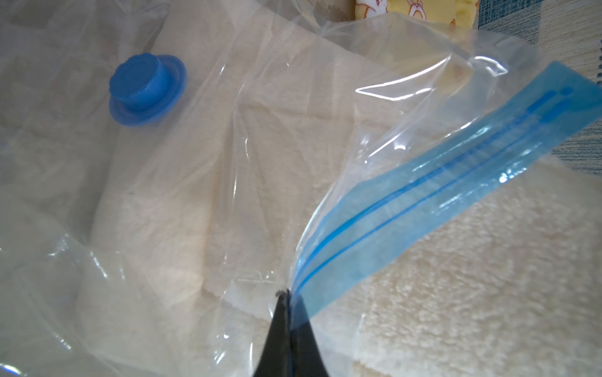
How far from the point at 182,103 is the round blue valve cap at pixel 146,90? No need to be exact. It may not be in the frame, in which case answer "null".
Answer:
The point at 182,103 lies at a distance from the round blue valve cap at pixel 146,90 of about 28 millimetres.
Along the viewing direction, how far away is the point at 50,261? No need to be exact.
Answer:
The z-distance from the camera to the point at 50,261 is 152 millimetres.
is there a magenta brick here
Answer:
nope
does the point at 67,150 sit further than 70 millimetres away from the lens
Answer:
yep
